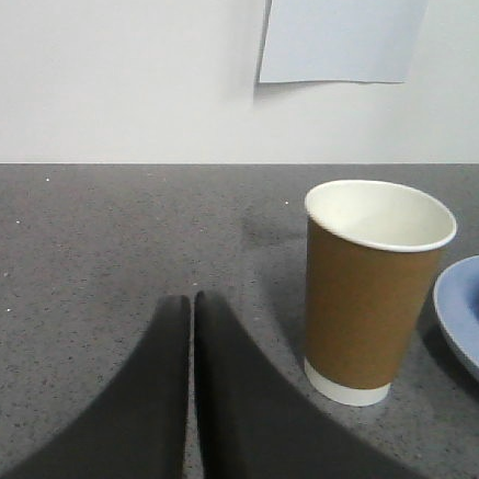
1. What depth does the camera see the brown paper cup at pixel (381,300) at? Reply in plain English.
31.2 cm or so.
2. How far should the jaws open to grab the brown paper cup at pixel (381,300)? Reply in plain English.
7.0 cm or so.
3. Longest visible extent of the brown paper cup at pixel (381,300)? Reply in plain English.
14.4 cm end to end.
